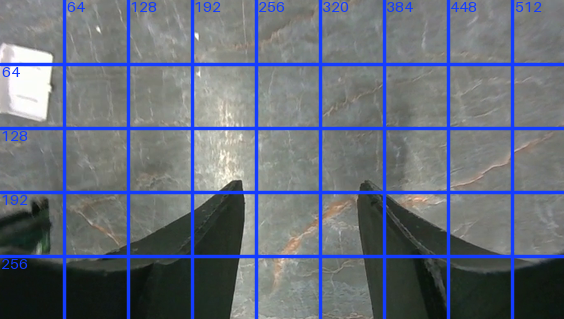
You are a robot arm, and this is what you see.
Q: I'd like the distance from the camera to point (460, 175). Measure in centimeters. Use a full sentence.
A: Judging by eye, point (460, 175) is 20.5 centimeters from the camera.
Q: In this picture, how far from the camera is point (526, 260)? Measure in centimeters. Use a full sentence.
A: The distance from the camera to point (526, 260) is 20.8 centimeters.
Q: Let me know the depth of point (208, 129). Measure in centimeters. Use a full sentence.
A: The estimated depth of point (208, 129) from the camera is 23.7 centimeters.
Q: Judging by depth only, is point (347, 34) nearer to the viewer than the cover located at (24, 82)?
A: Yes.
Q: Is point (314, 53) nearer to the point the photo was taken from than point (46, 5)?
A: Yes.
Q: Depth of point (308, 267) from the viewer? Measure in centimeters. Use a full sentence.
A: From where the picture was taken, point (308, 267) is about 23.5 centimeters away.
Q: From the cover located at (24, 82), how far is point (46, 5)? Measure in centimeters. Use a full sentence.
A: As the crow flies, the cover located at (24, 82) to point (46, 5) is 5.7 centimeters.
